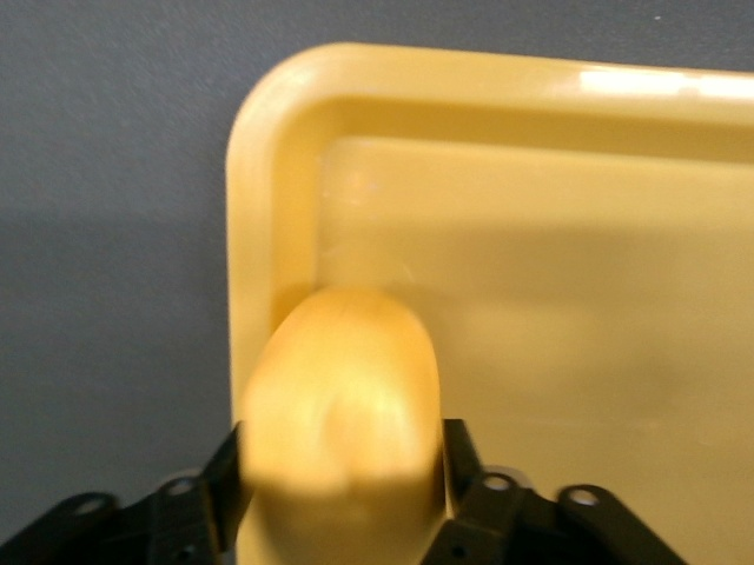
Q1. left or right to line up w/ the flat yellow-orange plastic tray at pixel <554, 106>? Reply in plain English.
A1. The lateral correction needed for the flat yellow-orange plastic tray at pixel <554, 106> is to the right.

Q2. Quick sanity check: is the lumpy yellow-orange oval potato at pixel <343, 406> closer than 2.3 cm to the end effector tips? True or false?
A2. False.

